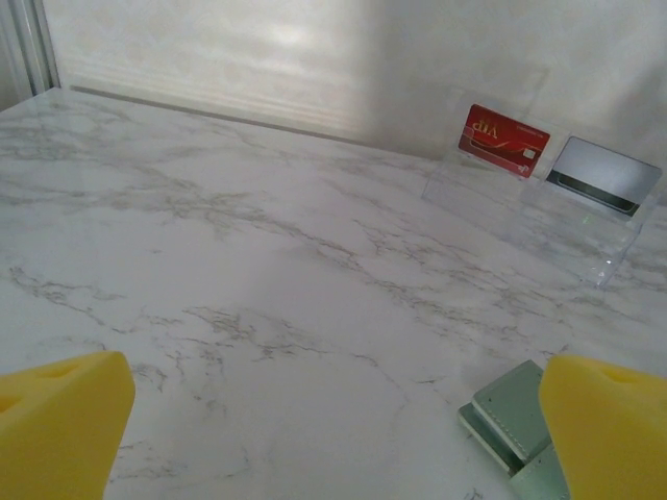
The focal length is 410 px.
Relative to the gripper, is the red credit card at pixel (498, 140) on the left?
No
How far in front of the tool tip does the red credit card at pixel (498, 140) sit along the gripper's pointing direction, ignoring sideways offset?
37.0 cm
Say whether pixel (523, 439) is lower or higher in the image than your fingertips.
Lower
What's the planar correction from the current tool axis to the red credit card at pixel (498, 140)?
Right by 17.0 cm / down by 4.1 cm
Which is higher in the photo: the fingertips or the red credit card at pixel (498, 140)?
The red credit card at pixel (498, 140)
